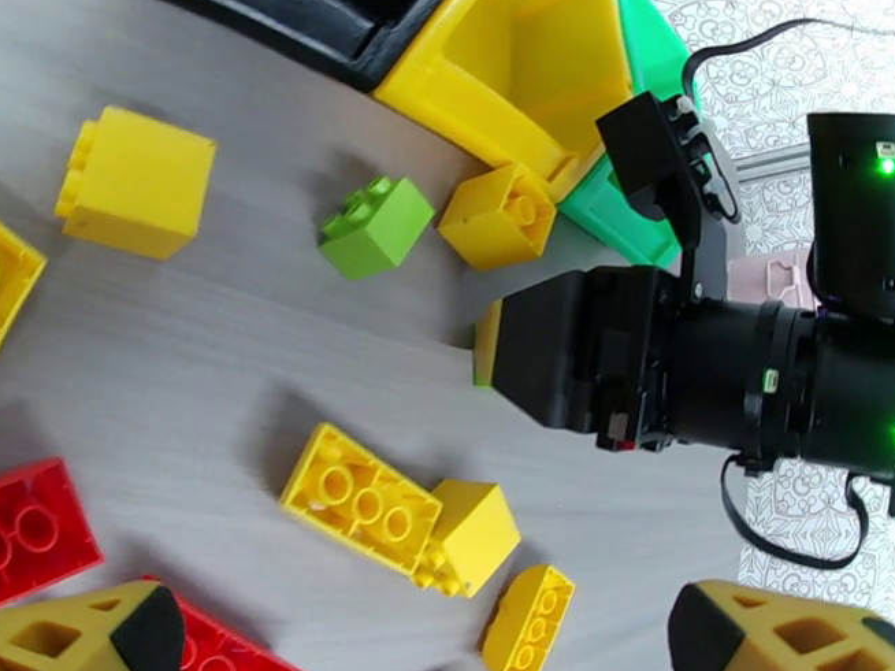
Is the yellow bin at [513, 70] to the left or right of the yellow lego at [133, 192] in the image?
right
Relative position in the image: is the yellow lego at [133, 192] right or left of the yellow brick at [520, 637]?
left
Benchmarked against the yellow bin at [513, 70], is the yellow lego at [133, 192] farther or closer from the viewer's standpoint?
closer
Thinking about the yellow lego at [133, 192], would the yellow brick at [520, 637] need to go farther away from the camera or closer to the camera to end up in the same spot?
closer
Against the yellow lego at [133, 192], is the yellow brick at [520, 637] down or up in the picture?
down
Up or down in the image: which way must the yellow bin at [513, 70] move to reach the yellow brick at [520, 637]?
down
